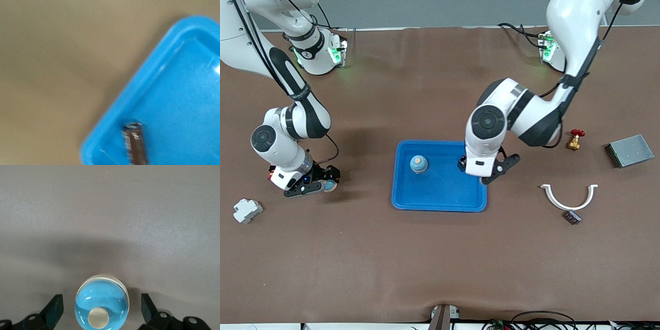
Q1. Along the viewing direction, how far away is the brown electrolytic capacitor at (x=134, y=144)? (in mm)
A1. approx. 274mm

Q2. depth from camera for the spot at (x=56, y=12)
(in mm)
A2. approx. 308mm

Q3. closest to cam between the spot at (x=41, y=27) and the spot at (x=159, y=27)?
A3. the spot at (x=159, y=27)

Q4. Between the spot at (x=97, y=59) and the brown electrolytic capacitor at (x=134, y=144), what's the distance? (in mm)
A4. approx. 130mm

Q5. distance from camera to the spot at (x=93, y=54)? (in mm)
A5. approx. 306mm

